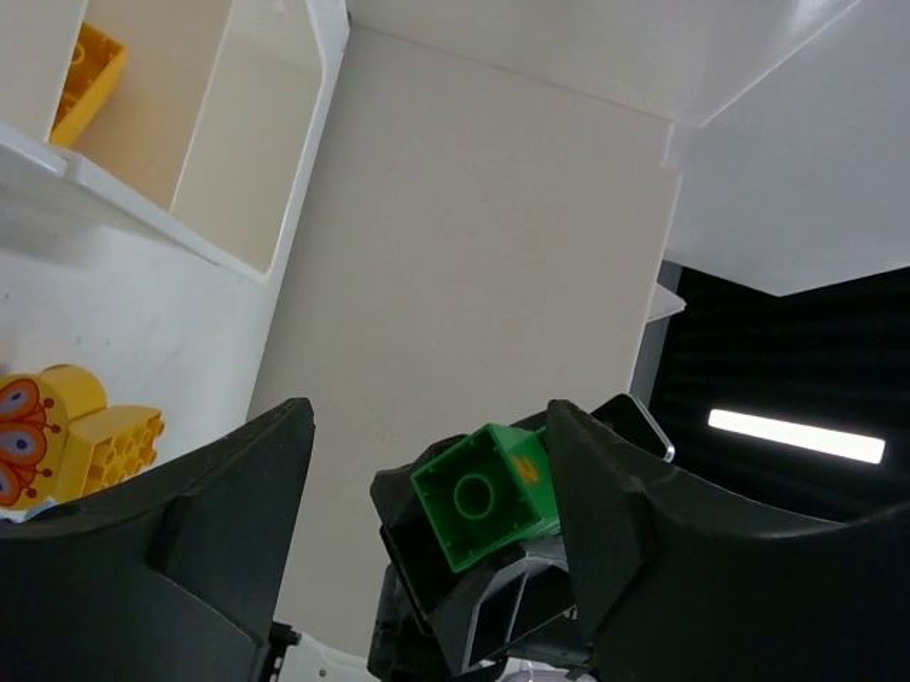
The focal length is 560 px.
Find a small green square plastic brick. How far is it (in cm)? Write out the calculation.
Position in the image: (485, 493)
Edges: (469, 437), (511, 542)
Size in pixels = √((511 - 469)² + (542 - 437)²) = 113 px
Physical size ≈ 3.2 cm
Depth = focal length · physical size / size in pixels = 560 · 3.2 / 113 = 15.9 cm
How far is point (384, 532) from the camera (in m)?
0.234
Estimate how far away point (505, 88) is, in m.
0.821
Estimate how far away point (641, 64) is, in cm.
73.8
